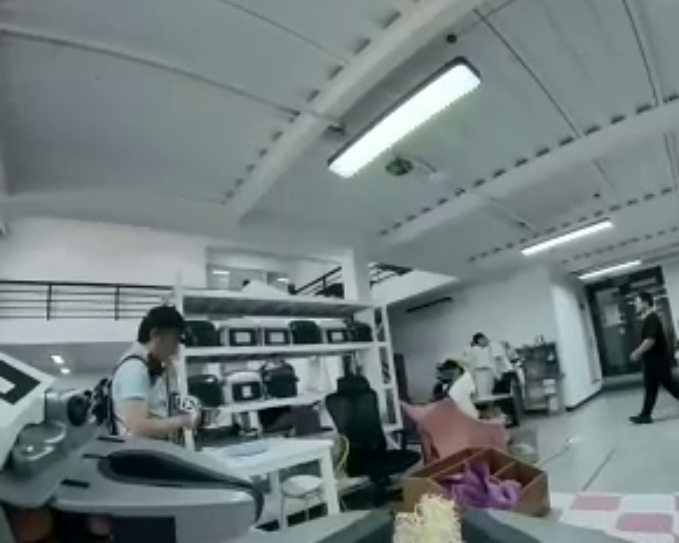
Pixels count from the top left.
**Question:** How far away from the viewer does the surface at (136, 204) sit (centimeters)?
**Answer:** Roughly 321.6 cm.

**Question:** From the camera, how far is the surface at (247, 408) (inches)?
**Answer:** Roughly 99.5 in.

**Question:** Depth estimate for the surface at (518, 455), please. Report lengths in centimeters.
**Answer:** Roughly 269.6 cm.

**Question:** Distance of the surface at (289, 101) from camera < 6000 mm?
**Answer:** Yes.

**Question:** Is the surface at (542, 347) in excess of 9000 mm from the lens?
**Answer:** No.

